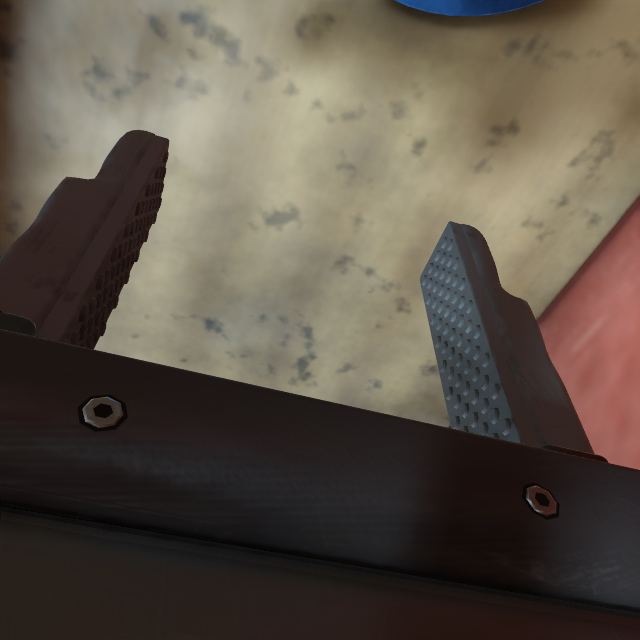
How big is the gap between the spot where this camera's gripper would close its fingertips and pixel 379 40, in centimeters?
10.1

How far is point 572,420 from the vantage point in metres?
0.102

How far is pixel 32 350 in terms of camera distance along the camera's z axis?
6.2 cm

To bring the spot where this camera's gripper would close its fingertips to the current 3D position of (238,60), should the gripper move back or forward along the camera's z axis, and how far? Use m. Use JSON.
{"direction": "forward", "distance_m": 0.066}

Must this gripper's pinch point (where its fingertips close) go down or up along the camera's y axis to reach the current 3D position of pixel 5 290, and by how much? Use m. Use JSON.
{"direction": "down", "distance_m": 0.023}

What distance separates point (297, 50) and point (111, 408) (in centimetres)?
19.0

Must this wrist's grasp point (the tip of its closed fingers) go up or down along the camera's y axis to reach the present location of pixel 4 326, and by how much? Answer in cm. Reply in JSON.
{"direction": "down", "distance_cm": 2.9}

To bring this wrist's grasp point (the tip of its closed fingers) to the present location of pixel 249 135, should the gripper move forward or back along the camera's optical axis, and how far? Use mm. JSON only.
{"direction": "forward", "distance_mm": 84}

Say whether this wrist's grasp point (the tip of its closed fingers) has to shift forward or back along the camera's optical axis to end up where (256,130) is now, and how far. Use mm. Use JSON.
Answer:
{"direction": "forward", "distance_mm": 83}

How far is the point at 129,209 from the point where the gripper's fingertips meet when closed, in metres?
0.052

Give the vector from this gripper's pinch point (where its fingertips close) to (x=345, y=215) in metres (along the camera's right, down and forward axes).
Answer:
(0.015, -0.019, 0.108)

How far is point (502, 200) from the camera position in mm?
255

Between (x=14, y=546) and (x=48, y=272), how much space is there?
0.053 metres

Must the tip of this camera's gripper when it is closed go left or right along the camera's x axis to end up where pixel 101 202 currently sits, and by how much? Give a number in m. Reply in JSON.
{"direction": "left", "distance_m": 0.037}

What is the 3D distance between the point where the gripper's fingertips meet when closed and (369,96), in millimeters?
99

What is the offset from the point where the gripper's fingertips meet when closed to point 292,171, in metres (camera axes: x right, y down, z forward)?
(-0.008, -0.036, 0.094)

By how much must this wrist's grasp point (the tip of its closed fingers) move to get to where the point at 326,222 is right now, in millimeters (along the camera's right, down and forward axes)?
(7, -16, 110)

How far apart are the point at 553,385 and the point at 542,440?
0.054 ft

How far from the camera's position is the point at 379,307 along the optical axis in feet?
0.958

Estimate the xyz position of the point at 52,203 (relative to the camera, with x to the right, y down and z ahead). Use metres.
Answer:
(-0.048, -0.021, 0.103)
